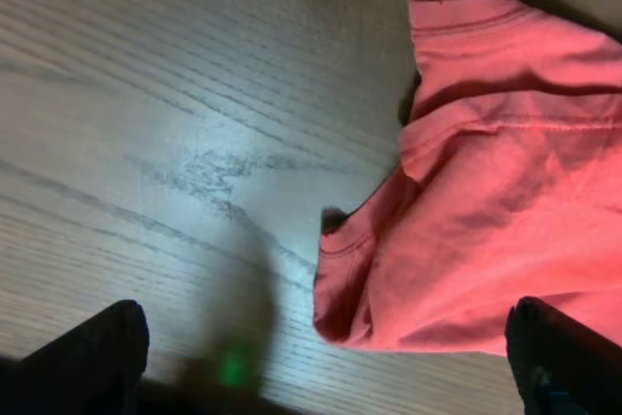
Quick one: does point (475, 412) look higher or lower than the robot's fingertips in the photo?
Lower.
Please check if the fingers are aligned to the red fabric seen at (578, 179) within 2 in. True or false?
False.
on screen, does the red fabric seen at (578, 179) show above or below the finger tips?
Above.
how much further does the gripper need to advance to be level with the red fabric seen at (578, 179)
147 mm.
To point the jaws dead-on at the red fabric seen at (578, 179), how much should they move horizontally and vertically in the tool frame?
Right 135 mm; down 46 mm.
